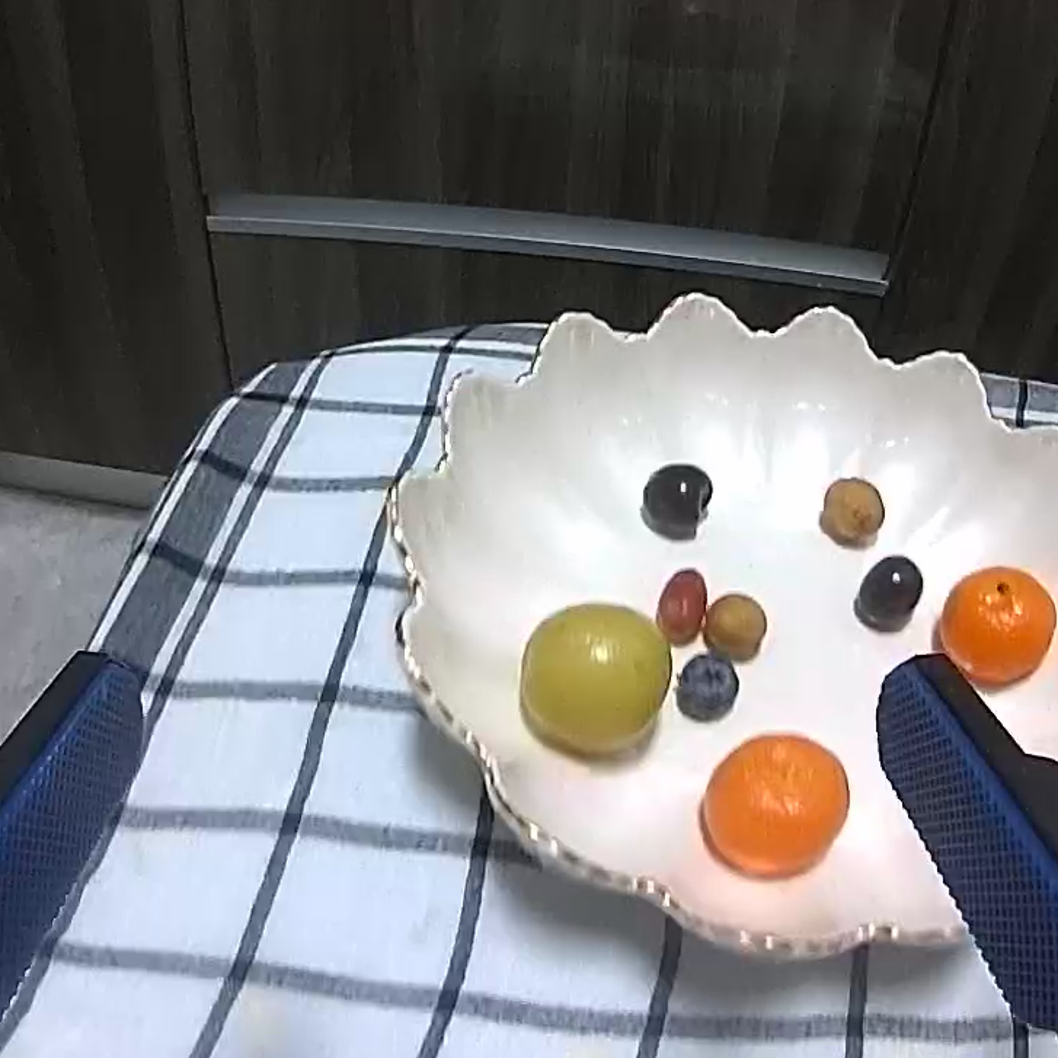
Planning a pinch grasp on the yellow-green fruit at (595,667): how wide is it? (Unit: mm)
46
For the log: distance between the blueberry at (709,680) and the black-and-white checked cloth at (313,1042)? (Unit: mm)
175
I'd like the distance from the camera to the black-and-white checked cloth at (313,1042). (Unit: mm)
202
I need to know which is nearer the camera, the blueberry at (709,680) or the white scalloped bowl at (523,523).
blueberry
